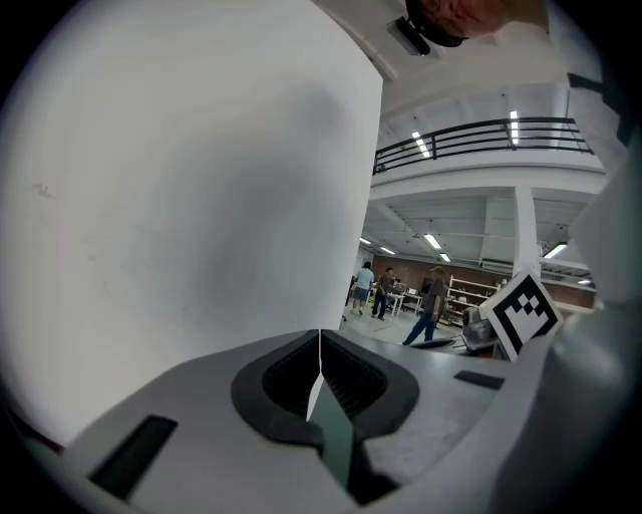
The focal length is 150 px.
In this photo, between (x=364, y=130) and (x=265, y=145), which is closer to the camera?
(x=265, y=145)

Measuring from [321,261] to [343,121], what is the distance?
0.419 metres

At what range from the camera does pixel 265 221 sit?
0.922 feet

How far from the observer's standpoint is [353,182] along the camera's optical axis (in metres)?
0.406

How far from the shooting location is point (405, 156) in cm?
249.8

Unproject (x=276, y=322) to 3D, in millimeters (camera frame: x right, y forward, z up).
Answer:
(-95, 314, -145)

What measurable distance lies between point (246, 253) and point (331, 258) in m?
0.207

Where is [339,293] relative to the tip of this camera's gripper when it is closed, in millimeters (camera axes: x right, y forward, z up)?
(49, 308, -49)

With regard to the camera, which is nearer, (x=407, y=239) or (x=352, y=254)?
(x=352, y=254)

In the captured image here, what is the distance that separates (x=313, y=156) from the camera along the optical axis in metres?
0.321

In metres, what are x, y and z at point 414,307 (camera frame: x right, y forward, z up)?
(4.105, 5.725, -2.166)

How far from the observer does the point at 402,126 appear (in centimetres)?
379.9

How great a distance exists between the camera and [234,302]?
10.24 inches

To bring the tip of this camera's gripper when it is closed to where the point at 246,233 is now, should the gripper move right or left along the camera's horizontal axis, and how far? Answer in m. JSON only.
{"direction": "left", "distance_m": 0.143}

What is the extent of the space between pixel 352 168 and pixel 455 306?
7198 millimetres

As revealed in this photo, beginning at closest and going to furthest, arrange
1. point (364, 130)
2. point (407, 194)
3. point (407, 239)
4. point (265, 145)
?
point (265, 145) < point (364, 130) < point (407, 194) < point (407, 239)

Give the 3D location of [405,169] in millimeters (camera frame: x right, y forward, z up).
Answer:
(1390, 2045, 1426)

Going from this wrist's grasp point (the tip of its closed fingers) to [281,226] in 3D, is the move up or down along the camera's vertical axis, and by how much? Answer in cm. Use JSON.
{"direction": "up", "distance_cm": 11.7}

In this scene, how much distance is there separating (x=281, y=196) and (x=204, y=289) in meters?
0.231

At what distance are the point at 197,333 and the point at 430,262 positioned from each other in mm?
7008

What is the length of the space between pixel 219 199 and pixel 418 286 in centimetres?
682.8

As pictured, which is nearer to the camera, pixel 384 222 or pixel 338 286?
pixel 338 286

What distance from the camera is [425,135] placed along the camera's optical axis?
1946 millimetres

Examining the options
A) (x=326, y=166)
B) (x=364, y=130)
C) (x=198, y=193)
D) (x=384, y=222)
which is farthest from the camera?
(x=384, y=222)

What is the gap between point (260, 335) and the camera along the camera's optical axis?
0.295 meters

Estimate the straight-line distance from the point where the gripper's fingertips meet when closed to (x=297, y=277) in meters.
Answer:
0.233

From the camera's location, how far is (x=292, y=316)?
33.7 cm
